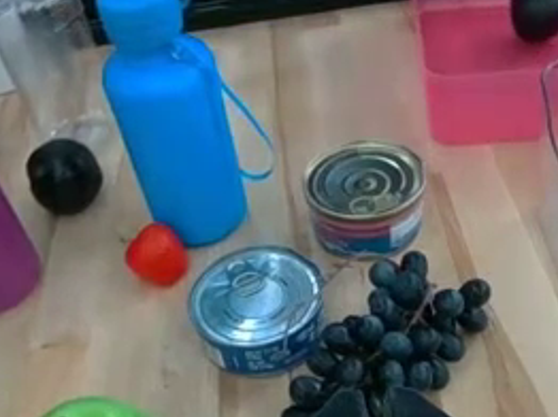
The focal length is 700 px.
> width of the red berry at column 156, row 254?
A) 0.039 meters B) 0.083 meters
A
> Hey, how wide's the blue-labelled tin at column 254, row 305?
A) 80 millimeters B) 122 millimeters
A
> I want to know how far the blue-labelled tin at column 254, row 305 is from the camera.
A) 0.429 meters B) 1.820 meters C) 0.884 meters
A
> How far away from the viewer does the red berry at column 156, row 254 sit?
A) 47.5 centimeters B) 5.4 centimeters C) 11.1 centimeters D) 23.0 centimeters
A
